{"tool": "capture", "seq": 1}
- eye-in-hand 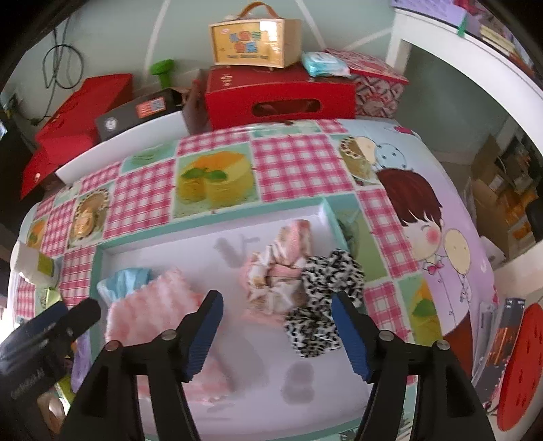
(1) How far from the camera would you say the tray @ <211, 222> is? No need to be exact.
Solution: 22 cm
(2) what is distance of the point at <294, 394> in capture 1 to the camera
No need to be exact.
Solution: 16 cm
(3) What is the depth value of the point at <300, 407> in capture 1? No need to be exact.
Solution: 15 cm
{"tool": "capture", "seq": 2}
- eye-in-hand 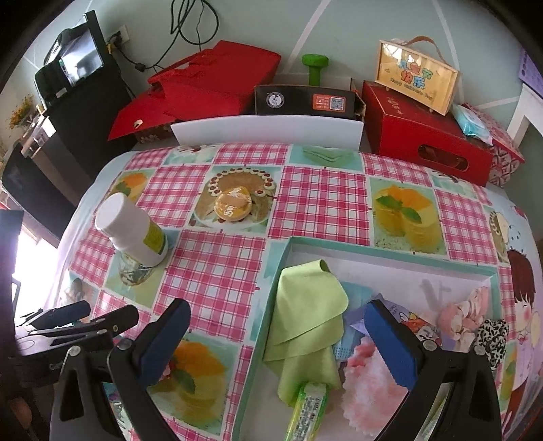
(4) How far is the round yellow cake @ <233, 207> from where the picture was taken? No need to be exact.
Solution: 26 cm
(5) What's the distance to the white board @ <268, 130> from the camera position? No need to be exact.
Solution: 35 cm
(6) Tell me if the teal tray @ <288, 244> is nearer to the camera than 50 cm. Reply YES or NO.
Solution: YES
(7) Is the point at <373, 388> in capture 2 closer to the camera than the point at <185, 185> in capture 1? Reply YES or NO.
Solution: YES
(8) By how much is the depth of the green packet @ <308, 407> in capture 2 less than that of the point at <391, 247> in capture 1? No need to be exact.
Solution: 11 cm
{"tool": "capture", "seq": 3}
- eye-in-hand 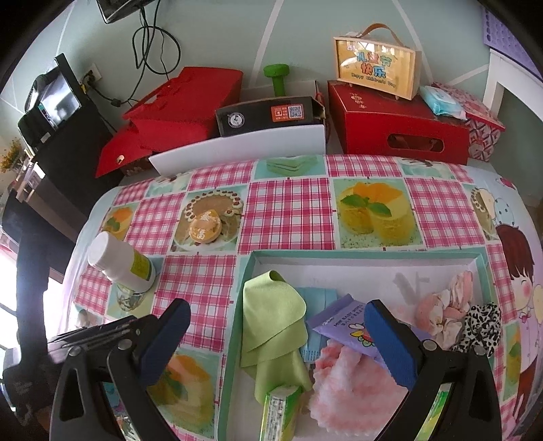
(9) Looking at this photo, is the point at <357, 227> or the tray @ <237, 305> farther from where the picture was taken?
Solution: the point at <357, 227>
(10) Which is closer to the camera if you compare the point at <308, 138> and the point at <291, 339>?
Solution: the point at <291, 339>
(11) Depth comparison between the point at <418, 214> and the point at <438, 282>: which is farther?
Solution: the point at <418, 214>
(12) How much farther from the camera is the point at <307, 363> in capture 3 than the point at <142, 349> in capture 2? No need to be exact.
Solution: 10 cm
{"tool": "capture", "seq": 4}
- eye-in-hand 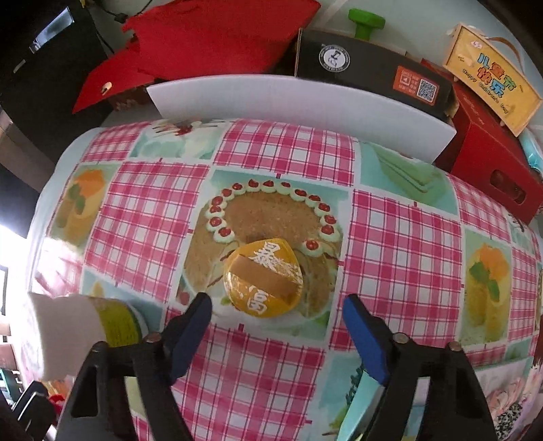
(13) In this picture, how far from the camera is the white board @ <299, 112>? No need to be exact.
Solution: 20 cm
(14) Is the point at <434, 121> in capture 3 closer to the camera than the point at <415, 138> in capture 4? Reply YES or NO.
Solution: NO
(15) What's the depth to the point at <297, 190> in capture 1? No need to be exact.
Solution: 26 cm
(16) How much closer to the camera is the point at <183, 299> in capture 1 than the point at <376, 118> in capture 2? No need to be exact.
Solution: 18 cm
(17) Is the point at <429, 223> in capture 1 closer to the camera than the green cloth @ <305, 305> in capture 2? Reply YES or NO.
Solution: NO
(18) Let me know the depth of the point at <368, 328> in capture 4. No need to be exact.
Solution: 8 cm
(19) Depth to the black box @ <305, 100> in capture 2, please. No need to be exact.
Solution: 30 cm
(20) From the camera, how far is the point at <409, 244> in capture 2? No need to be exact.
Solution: 22 cm
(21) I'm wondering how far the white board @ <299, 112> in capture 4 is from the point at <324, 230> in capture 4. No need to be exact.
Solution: 14 cm
